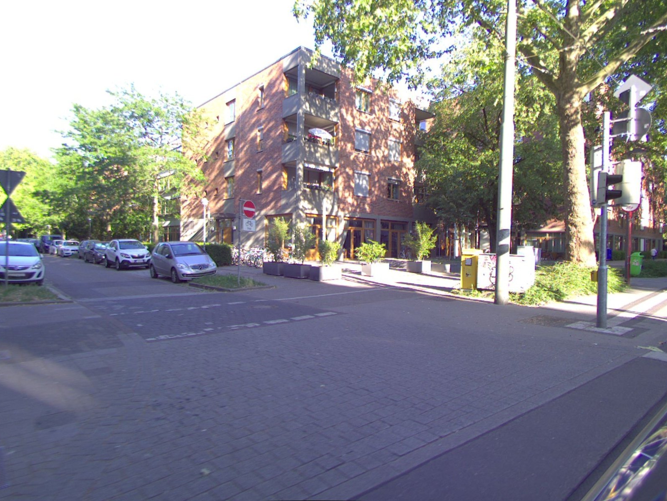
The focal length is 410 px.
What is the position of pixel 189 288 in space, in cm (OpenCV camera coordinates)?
(-507, 129, 1441)

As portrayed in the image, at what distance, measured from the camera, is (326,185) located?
30226mm

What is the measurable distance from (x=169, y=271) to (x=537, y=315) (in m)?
13.5

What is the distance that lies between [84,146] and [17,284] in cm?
3815

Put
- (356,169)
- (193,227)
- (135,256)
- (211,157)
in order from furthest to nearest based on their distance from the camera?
1. (193,227)
2. (211,157)
3. (356,169)
4. (135,256)

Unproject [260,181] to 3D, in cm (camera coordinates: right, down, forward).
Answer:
(-544, -491, 3056)

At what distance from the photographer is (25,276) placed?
13576 millimetres

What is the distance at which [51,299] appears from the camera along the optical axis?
992 centimetres

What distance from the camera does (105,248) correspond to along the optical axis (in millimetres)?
23903

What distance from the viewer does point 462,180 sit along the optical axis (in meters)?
30.8

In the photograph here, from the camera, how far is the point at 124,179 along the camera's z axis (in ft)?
95.8

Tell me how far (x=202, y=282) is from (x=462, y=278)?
8.93m

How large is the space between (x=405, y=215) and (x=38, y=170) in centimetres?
6080

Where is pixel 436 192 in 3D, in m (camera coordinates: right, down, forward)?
(9.08, -4.91, 36.99)

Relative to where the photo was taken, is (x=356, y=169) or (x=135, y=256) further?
(x=356, y=169)

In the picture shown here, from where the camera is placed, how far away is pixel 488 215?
32540 mm

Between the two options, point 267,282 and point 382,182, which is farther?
point 382,182

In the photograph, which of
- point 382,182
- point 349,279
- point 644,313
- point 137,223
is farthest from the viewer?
point 137,223

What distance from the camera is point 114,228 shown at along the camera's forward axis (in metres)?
48.5

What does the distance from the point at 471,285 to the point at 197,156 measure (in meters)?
31.5

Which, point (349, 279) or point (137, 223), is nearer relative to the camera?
point (349, 279)

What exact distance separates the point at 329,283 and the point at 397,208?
19.5m

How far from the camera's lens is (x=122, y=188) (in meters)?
35.1
